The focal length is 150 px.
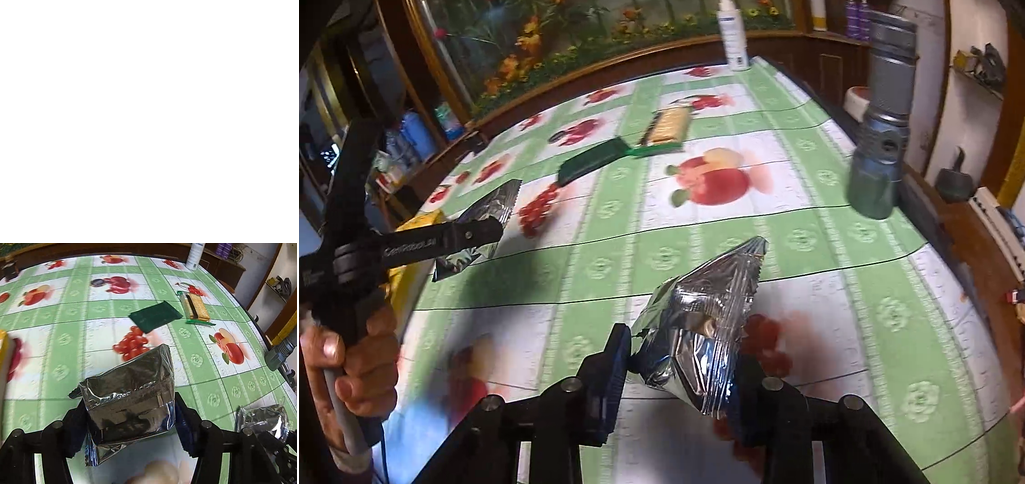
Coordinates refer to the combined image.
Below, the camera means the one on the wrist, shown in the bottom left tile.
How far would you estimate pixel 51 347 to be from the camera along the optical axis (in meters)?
0.19

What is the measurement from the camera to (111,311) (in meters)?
0.25

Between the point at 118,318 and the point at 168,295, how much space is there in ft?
0.49

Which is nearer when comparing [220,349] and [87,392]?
[87,392]

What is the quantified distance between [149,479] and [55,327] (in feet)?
0.85

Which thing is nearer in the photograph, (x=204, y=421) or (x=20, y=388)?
(x=204, y=421)

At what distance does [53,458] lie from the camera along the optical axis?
4.7cm

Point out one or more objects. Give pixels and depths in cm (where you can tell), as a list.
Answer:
- silver foil snack pouch (132, 391): 10.3 cm
- dark green packet (154, 316): 25.4 cm
- white spray bottle (195, 251): 40.4 cm
- cracker pack (195, 308): 28.0 cm
- dark jar (10, 269)
- green fruit-print cloth (81, 314): 23.7 cm

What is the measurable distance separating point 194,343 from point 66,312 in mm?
237

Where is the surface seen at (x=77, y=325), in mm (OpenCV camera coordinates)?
(-116, -61, 221)

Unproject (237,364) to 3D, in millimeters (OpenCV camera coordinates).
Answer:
(169, 3, 248)

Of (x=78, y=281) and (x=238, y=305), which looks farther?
(x=238, y=305)

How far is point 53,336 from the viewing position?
0.20 meters

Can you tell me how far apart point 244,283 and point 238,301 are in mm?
1295

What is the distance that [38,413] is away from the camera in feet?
0.45

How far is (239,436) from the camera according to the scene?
0.07 m

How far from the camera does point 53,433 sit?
6.3 cm

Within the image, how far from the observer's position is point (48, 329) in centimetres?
20.6
